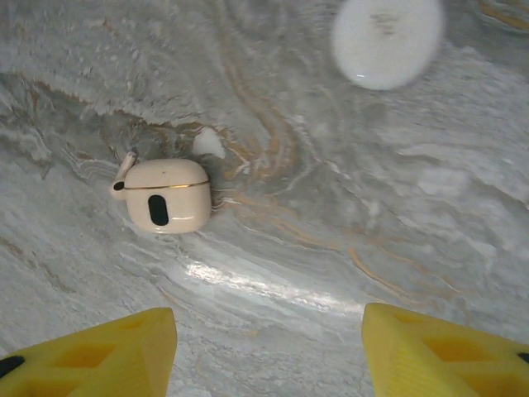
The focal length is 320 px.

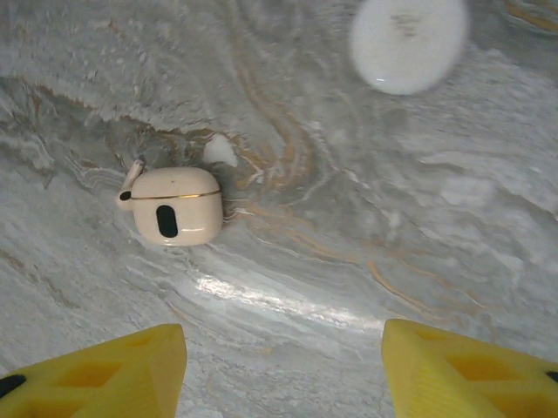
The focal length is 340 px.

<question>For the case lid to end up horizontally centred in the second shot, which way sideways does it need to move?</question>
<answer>right</answer>
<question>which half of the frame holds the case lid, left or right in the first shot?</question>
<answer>left</answer>
